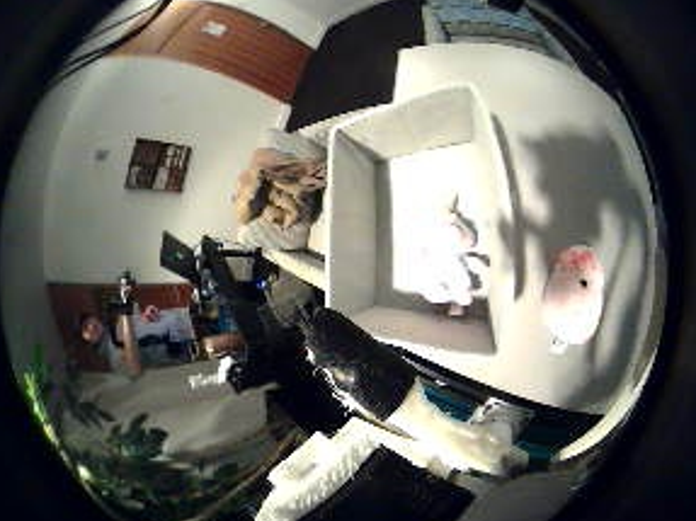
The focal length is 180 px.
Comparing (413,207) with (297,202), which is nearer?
(413,207)

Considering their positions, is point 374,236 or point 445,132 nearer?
point 445,132

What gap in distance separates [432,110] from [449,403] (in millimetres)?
567

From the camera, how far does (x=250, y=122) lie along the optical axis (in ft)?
5.796

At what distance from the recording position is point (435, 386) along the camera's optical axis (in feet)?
1.138

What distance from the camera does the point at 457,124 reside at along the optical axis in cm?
23.1

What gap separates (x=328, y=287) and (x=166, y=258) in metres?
0.892

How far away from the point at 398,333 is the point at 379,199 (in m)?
0.280

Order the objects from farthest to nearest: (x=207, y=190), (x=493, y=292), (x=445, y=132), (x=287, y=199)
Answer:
(x=207, y=190)
(x=287, y=199)
(x=445, y=132)
(x=493, y=292)

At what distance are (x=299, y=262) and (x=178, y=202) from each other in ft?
6.055

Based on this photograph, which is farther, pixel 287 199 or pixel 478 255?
pixel 287 199

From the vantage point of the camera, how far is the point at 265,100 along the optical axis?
177.5 cm

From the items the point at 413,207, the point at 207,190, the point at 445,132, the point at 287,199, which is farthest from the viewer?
the point at 207,190

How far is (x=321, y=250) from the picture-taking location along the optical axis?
97.4cm

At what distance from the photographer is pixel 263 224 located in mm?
849

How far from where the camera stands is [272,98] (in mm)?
1820

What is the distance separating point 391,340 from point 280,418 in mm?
1490

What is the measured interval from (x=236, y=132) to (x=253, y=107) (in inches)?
16.78

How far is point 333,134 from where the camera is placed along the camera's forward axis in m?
0.273

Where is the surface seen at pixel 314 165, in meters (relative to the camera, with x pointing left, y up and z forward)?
(0.163, 0.475, 0.845)

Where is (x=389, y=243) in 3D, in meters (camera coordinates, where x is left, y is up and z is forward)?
(-0.086, 0.035, 0.379)

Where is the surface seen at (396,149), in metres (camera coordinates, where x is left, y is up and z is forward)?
(-0.101, 0.224, 0.331)

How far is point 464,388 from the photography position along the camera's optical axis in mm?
309
